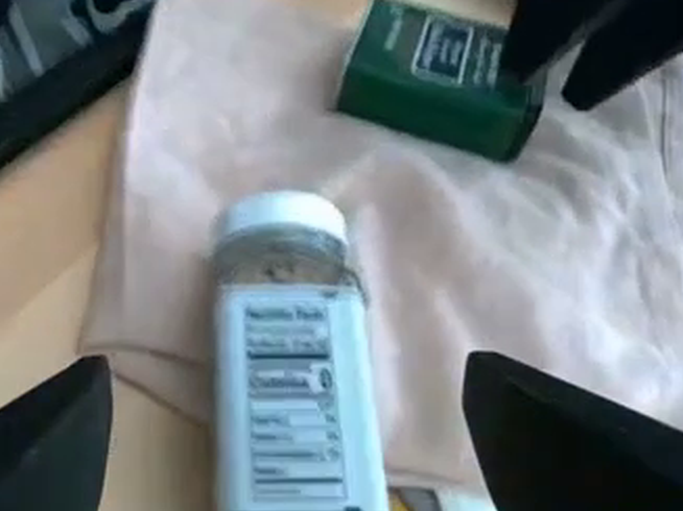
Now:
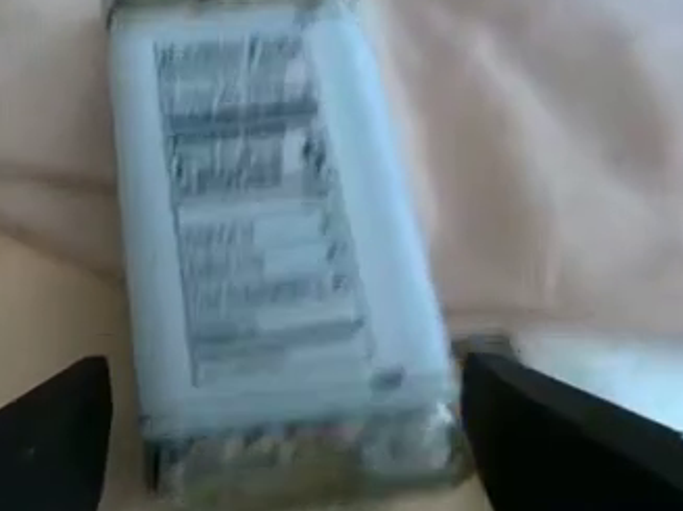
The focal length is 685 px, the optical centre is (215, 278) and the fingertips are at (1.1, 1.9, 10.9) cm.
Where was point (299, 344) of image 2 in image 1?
[308, 485]
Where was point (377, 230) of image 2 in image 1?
[356, 430]
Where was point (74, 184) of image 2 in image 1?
[175, 359]
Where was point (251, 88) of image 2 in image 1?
[295, 339]
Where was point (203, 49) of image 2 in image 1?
[270, 311]
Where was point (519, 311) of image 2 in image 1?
[439, 478]
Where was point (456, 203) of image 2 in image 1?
[409, 402]
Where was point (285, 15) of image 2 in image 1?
[317, 297]
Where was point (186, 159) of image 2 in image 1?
[256, 373]
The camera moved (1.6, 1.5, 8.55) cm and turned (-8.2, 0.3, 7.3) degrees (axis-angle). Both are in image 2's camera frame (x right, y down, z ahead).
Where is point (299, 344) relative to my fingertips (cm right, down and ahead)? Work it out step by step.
Same point in image 1: (308, 485)
Lens distortion: small, but the shift is too small to rely on once the turn is undone
Estimated depth ≈ 8.7 cm
Right of the camera = (x - centre x) × depth / focal length = (299 - 215) × 8.7 / 685 = 1.1 cm
Down from the camera = (y - centre y) × depth / focal length = (344 - 278) × 8.7 / 685 = 0.8 cm
From the fingertips = (right, down, depth) - fingertips = (1.1, 0.8, 8.7) - (1.1, 1.9, 10.9) = (0.0, -1.1, -2.2) cm
Would the fingertips close on that exact spot? maybe
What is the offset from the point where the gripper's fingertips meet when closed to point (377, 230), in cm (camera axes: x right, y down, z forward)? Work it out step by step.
Same point in image 1: (356, 430)
Lens distortion: small
With the camera's turn undone = (356, 430) rotated by (8.2, -0.3, -7.3) degrees = (361, 311)
Parallax in y = 311 - 230 = 81 px
Pixels from centre = 311 - 278 = 33 px
Depth = (focal length × move down - pixels from centre × move ahead) / parallax = (685 × 1.5 - 33 × 8.55) / 81 = (1027.5 - 282.15) / 81 = 745.35 / 81 = 9.2 cm
Right of the camera = (x - centre x) × depth / focal length = (377 - 215) × 9.2 / 685 = 2.2 cm
Down from the camera = (y - centre y) × depth / focal length = (230 - 278) × 9.2 / 685 = -0.6 cm
From the fingertips = (right, down, depth) - fingertips = (2.2, -0.6, 9.2) - (1.1, 1.9, 10.9) = (1.1, -2.5, -1.7) cm
Would the fingertips close on that exact spot? no
